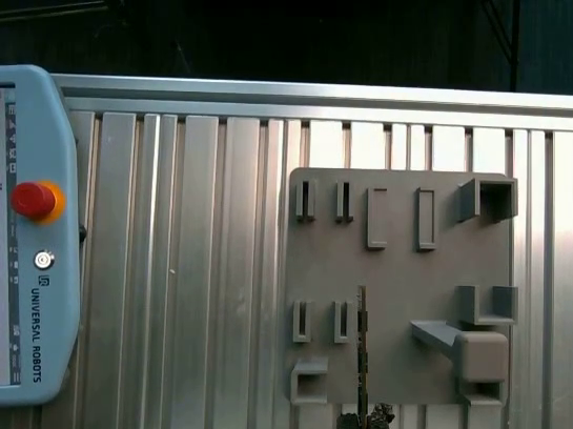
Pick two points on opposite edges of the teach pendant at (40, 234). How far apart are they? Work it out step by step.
True span: about 28.6 cm
Endpoints: (40, 67), (40, 403)
Span in the image = 403 - 67 = 336 px
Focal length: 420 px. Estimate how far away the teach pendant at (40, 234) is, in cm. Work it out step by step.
Distance from the camera = focal length * true span / span in the image = 420 * 28.6 / 336 = 35.8 cm
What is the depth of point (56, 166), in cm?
35.0
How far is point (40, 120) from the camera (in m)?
0.352
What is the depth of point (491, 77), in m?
1.198
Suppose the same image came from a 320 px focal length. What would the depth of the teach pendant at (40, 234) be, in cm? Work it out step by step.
Distance from the camera = focal length * true span / span in the image = 320 * 28.6 / 336 = 27.2 cm
